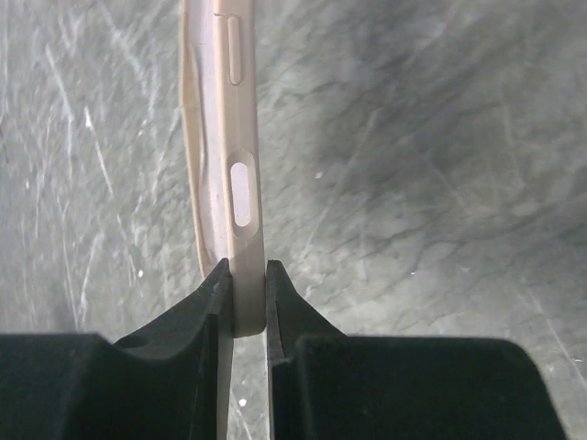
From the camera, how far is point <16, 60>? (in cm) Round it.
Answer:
Approx. 47 cm.
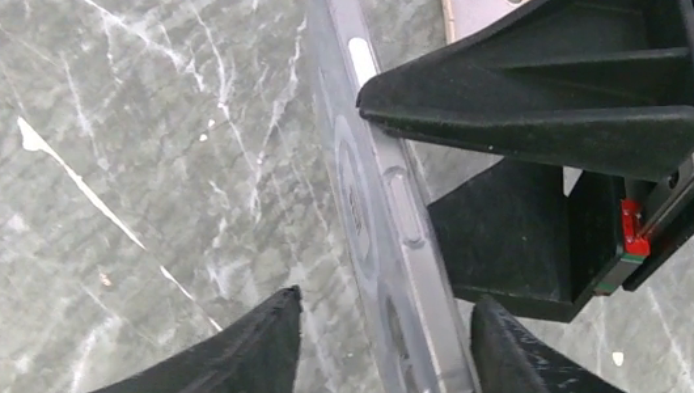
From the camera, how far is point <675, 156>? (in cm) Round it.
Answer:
Approx. 13 cm.
